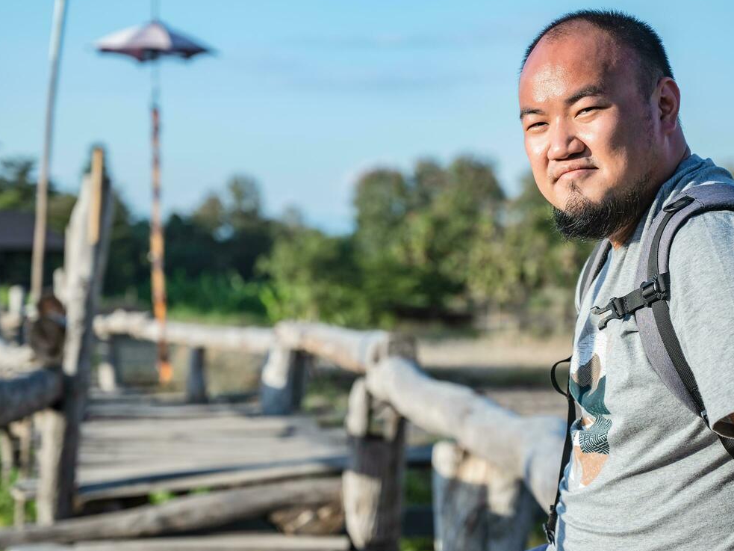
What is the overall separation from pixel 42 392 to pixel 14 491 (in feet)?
4.59

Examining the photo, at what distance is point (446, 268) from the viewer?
19.7 metres

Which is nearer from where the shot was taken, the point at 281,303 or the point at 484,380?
the point at 484,380

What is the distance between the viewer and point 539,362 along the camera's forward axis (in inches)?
603

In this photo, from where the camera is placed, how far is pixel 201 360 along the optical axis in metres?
9.52

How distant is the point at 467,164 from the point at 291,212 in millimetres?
6932

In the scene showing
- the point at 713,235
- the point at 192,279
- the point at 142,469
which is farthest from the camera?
the point at 192,279

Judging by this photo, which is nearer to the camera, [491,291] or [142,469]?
[142,469]

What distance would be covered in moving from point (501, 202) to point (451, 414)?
72.3 feet

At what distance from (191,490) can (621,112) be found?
476 centimetres

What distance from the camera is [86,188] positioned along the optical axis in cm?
556

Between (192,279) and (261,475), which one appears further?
(192,279)

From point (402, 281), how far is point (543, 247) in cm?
280

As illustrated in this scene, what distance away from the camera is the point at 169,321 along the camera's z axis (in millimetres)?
9747

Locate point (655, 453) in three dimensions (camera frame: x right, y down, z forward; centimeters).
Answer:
(37, 23, 127)

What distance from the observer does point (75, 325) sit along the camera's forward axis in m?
5.44

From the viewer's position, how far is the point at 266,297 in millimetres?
20112

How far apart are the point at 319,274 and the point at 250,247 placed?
400 inches

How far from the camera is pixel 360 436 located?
4.88 meters

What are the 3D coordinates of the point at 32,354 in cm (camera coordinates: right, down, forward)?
(-170, 40, 506)

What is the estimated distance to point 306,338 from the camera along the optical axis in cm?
706

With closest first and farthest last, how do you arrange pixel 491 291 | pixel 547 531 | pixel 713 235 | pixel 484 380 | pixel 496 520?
pixel 713 235, pixel 547 531, pixel 496 520, pixel 484 380, pixel 491 291

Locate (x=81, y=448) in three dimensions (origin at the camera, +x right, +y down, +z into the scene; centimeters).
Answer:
(-194, 118, 673)
